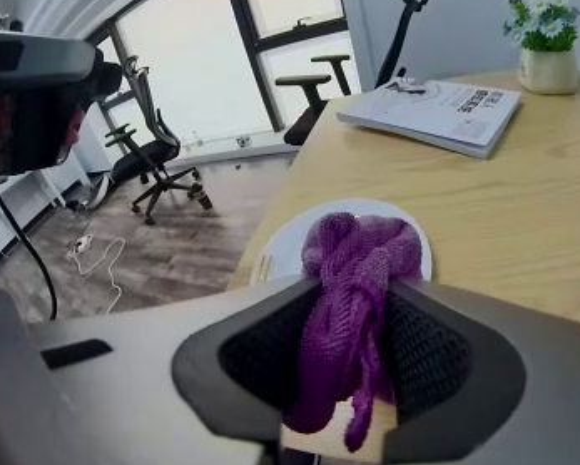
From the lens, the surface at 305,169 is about 0.36 m away.
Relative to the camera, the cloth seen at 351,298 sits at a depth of 0.09 m.
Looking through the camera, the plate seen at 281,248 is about 0.25 m away.
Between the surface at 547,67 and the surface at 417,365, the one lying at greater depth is the surface at 547,67.
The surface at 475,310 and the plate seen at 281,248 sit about 0.20 m from each other.
